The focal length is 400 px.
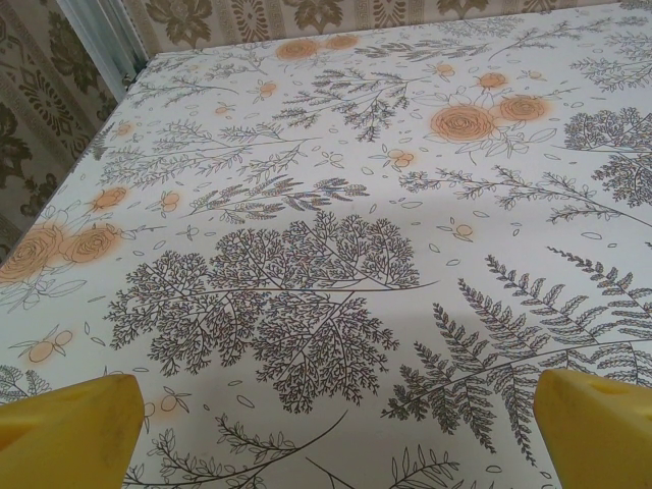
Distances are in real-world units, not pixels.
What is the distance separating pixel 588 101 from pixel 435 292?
182 millimetres

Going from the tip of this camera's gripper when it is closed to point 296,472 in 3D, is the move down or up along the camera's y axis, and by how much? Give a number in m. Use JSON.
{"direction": "down", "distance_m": 0.048}

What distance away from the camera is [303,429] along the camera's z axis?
0.15 metres

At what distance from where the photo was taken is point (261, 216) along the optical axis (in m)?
0.23

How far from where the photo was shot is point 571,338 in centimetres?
16.0

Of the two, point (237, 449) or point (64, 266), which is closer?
point (237, 449)

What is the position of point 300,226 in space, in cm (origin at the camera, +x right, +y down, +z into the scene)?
(-1.6, -1.0, 22.0)

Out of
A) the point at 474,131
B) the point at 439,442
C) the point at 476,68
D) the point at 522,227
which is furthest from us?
the point at 476,68

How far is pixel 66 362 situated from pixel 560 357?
0.22 metres

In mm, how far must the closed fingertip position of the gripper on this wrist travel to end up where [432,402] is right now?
74

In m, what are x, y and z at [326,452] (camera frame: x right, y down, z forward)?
(-0.001, 0.077, 0.146)

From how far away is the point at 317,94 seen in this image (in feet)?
1.01

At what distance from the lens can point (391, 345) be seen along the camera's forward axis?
0.554 feet

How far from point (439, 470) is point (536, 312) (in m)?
0.08

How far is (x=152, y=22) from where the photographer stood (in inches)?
16.44

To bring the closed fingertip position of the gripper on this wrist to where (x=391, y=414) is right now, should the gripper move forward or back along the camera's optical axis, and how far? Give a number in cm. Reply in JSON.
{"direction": "forward", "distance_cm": 5.8}

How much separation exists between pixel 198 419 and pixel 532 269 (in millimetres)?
160

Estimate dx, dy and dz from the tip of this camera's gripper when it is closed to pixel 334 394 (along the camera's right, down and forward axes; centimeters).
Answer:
(0.0, 2.6, 6.5)

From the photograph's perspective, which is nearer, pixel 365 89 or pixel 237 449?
pixel 237 449

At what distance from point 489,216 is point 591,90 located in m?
0.14

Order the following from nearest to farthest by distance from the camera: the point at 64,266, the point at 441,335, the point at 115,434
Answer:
the point at 115,434 → the point at 441,335 → the point at 64,266

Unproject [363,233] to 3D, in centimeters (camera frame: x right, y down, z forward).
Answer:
(1.8, -0.6, 21.1)

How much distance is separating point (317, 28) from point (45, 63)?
0.26 metres

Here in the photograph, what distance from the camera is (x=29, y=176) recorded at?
0.33 meters

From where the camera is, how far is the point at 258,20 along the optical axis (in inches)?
16.06

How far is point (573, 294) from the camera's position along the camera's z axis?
172mm

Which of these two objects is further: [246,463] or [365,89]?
[365,89]
